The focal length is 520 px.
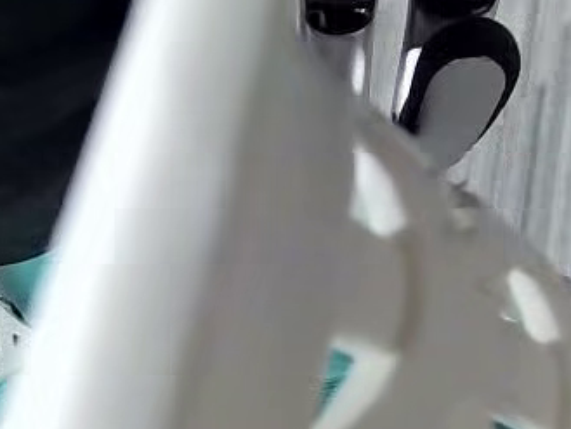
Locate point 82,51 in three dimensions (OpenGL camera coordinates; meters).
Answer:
(-0.017, 0.013, -0.044)

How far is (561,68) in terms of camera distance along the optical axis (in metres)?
0.843

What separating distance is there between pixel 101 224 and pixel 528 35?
102.6cm

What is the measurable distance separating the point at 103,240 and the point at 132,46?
17mm

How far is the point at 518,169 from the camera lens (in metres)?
0.850

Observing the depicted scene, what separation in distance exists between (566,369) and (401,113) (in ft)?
0.179

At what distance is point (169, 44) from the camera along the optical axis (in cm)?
4.0

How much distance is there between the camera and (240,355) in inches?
1.54

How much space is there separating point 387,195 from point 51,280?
0.045 metres

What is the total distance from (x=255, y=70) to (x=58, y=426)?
36 mm

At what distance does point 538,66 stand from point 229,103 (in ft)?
3.172

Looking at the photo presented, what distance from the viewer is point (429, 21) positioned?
0.086 metres

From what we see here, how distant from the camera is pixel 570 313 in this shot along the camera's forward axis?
0.074 metres

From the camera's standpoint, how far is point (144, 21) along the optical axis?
0.044 metres

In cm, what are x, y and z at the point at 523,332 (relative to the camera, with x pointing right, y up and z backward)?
(2.8, -1.4, -6.2)

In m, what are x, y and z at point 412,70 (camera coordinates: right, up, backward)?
(0.022, 0.025, -0.094)

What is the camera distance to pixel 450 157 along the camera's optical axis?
0.445 ft

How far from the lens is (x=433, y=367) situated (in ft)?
0.169
